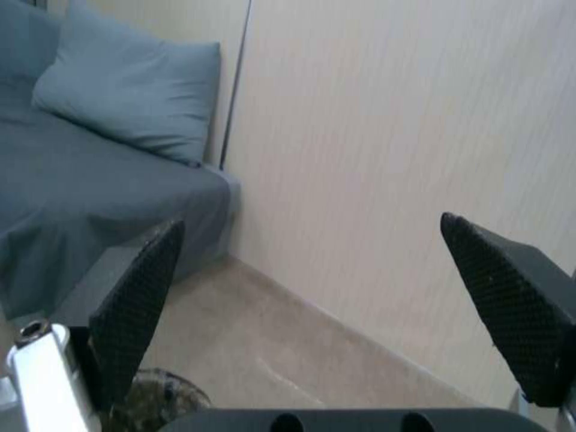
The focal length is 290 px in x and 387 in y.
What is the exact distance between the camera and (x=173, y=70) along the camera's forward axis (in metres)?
1.193

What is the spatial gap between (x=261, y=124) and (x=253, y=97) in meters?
0.092

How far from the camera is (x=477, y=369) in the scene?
1024 millimetres

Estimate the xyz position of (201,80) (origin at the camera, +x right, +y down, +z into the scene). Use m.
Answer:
(-0.365, -0.429, 1.225)

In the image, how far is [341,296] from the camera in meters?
1.187

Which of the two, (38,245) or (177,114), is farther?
(177,114)

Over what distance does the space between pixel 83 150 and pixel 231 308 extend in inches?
23.83

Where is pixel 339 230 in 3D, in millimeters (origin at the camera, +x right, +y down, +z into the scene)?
(202, 40, 1154)

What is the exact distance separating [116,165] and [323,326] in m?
0.830

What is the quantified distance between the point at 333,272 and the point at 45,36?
1626mm

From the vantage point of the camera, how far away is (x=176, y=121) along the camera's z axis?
115.1 centimetres

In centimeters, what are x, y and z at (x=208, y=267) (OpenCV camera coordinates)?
(-33.2, 15.7, 120.8)

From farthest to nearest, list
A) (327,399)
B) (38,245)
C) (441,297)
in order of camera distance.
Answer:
1. (441,297)
2. (327,399)
3. (38,245)

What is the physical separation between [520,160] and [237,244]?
107.7cm

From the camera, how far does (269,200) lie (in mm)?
1258

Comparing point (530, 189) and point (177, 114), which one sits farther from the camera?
point (177, 114)

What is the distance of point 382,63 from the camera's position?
39.97 inches

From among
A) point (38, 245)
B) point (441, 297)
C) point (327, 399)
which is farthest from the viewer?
point (441, 297)

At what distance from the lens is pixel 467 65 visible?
918mm

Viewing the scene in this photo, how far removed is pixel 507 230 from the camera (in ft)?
3.074

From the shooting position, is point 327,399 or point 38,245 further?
point 327,399

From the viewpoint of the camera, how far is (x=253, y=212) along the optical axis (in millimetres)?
1296

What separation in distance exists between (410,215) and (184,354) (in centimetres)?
81.4
